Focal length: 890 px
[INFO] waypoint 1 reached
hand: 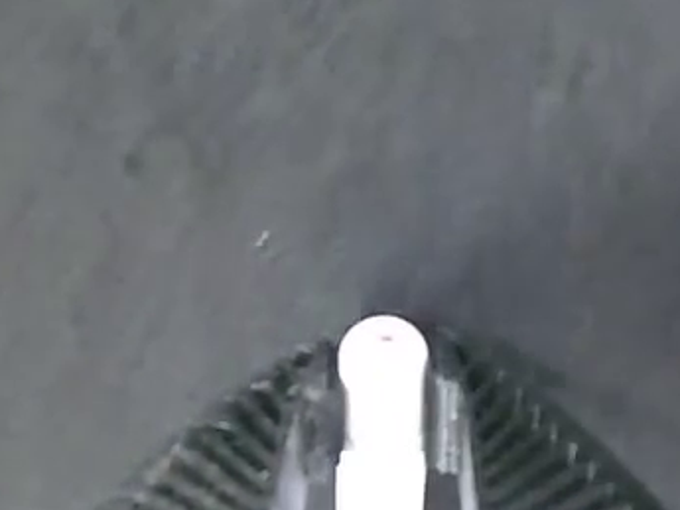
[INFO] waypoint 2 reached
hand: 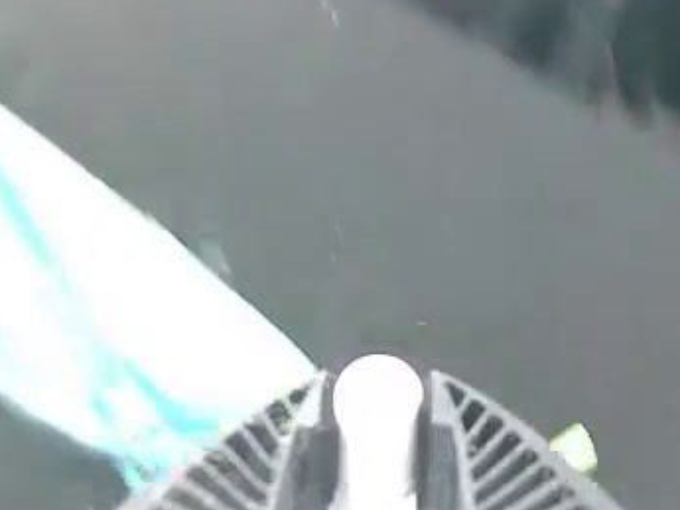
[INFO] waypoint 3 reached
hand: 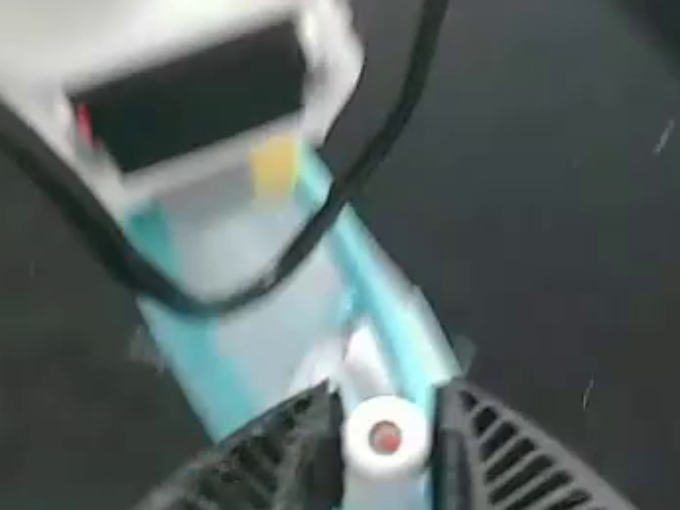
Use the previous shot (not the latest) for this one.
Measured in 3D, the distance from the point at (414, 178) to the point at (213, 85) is 116 millimetres.
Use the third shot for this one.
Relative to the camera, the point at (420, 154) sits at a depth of 427 millimetres.
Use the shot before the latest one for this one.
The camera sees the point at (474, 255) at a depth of 432 millimetres.
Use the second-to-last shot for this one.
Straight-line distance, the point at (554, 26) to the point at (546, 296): 441 millimetres.
